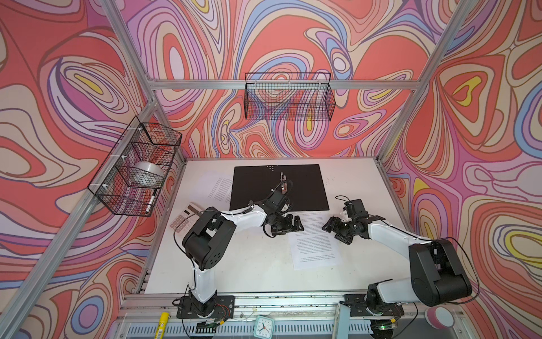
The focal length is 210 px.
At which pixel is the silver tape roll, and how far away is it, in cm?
(146, 172), 70.4 cm
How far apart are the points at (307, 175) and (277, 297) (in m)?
0.616
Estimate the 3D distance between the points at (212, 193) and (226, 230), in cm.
61.6
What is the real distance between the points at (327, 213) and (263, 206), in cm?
43.2
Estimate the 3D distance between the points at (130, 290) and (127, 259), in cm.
12.6
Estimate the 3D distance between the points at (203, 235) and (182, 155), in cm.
84.6
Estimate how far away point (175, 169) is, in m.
1.196
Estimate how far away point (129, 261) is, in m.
0.807
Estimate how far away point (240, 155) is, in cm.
126.0
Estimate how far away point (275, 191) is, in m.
0.784
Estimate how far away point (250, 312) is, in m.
0.742
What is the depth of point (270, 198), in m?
0.783
